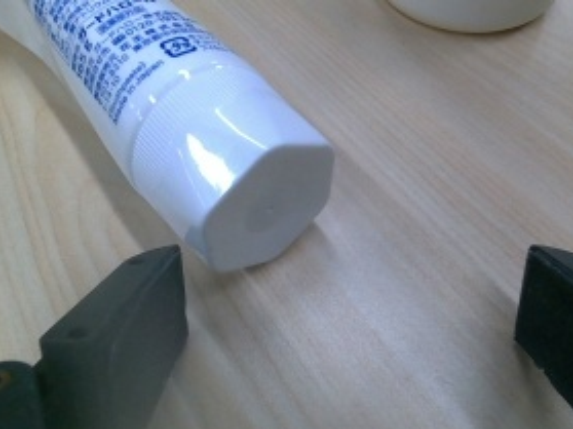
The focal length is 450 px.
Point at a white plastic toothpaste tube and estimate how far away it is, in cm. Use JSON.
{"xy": [224, 159], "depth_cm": 8.1}
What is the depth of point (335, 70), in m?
0.149
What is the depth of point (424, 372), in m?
0.101
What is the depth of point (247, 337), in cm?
10.5
